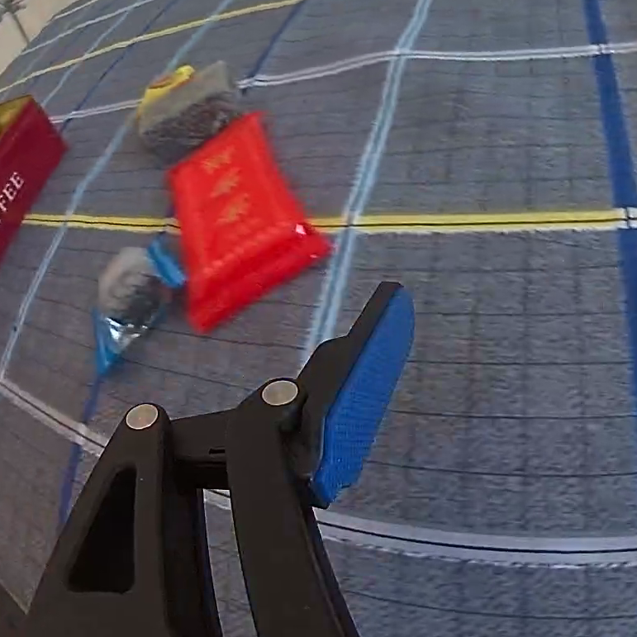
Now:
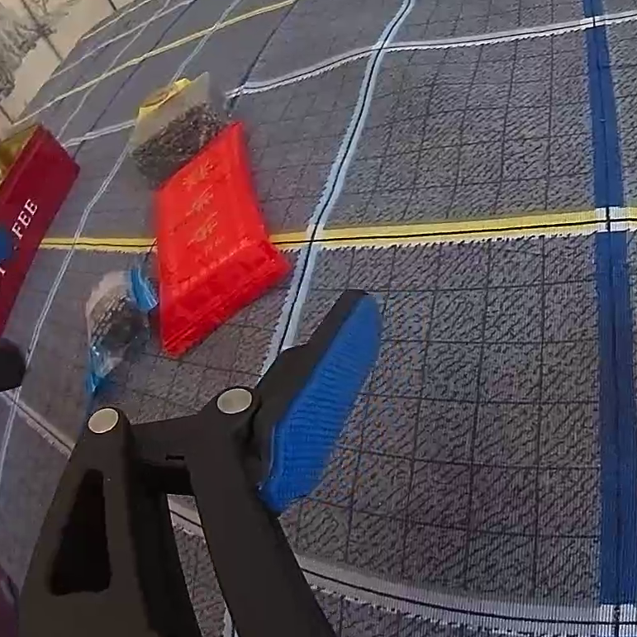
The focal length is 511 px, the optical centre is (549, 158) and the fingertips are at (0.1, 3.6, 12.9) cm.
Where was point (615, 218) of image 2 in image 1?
[634, 217]
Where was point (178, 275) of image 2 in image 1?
[207, 254]
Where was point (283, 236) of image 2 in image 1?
[320, 220]
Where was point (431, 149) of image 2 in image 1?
[461, 149]
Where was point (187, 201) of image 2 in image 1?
[210, 183]
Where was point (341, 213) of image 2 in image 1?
[377, 202]
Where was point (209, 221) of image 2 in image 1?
[239, 203]
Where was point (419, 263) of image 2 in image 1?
[461, 247]
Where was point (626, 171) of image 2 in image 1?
out of view
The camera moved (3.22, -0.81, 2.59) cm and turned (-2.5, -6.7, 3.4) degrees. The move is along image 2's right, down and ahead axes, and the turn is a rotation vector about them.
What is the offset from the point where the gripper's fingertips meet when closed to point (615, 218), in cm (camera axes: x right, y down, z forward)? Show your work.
In image 1: (634, 217)
Lens distortion: small
Without the rotation = (634, 217) rotated by (2.5, 6.7, -3.4) degrees = (699, 189)
Disparity in x = 699 − 615 = 84 px
Pixels from centre = 699 − 549 = 150 px
Depth = (focal length × move right − pixels from centre × move ahead) ÷ disparity = (511 × 3.22 − 150 × 2.59) ÷ 84 = (1645.42 − 388.5) ÷ 84 = 1256.92 ÷ 84 = 15.0 cm
Right of the camera = (x − centre x) × depth ÷ focal length = (615 − 549) × 15.0 ÷ 511 = 1.9 cm
Down from the camera = (y − centre y) × depth ÷ focal length = (218 − 158) × 15.0 ÷ 511 = 1.8 cm
Offset = (right, down, depth) − fingertips = (1.9, 1.8, 15.0) − (0.1, 3.6, 12.9) = (1.8, -1.8, 2.1) cm
If I closed now, would that point be between the fingertips? no
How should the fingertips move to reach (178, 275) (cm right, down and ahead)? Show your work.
In image 1: (207, 254)
Lens distortion: too large to triangulate
Depth by eye ≈ 15.3 cm
Right of the camera ≈ -14.2 cm
Down from the camera ≈ 4.4 cm
Offset = (right, down, depth) − fingertips = (-14.2, 4.4, 15.3) − (0.1, 3.6, 12.9) = (-14.3, 0.8, 2.4) cm
If I closed now, would that point be between the fingertips? no
